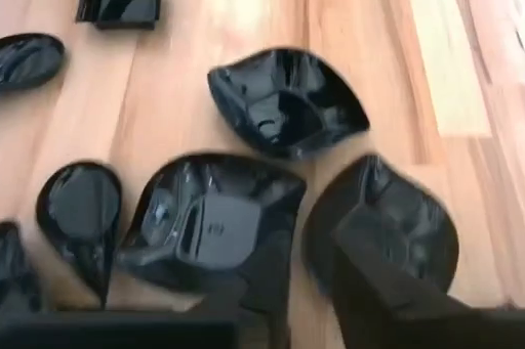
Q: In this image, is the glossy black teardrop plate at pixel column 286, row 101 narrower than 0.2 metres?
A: Yes
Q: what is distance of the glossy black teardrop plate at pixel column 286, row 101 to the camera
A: It's 0.217 metres away.
